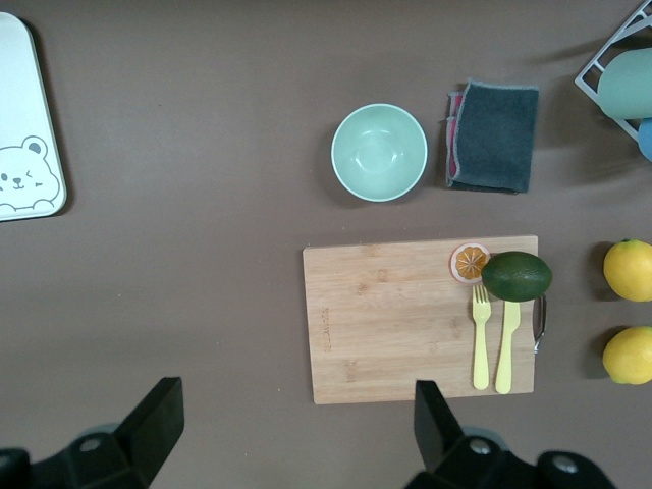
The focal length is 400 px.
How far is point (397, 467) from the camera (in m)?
0.62
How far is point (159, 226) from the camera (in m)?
0.57
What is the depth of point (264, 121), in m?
0.54
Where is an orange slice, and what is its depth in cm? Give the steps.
Pixel: (470, 257)
Opposite edges: (461, 282), (475, 243)
Apparent size = √((475 − 461)² + (282 − 243)²) = 41 px
True size ≈ 5.7 cm
Distance from the camera = focal length × true size / apparent size = 400 × 5.7 / 41 = 55.6 cm
